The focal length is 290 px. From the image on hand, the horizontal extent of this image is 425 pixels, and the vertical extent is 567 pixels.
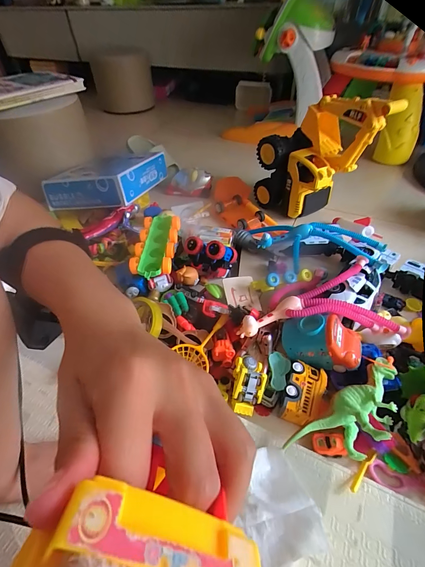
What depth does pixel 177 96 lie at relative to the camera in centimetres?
185.3

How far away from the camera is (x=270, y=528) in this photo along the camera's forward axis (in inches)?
13.51

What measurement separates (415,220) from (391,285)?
292 millimetres

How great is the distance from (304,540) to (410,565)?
0.384ft

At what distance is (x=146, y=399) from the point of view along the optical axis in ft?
0.39

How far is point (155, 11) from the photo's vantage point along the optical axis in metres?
1.44

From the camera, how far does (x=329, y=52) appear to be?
1101mm

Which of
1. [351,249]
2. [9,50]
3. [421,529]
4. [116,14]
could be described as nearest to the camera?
[421,529]

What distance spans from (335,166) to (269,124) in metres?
0.62

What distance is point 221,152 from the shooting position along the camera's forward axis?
136.1 centimetres

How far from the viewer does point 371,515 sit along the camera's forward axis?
353 mm

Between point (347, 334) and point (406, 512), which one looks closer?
point (406, 512)

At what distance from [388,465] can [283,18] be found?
1427 mm

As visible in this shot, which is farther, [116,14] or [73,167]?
[116,14]

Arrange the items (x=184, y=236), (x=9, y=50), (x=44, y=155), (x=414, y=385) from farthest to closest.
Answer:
1. (x=9, y=50)
2. (x=44, y=155)
3. (x=184, y=236)
4. (x=414, y=385)

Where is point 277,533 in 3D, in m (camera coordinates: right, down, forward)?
(0.077, 0.293, 0.339)

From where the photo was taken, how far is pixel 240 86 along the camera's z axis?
1.55m

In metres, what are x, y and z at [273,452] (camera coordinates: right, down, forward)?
(0.083, 0.228, 0.393)

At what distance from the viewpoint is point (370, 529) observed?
1.130 feet

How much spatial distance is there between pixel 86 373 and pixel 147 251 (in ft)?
1.76

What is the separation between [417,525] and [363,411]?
135 millimetres

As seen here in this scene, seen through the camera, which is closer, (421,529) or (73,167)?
(421,529)

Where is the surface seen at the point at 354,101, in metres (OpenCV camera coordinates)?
(0.320, -0.409, 0.653)
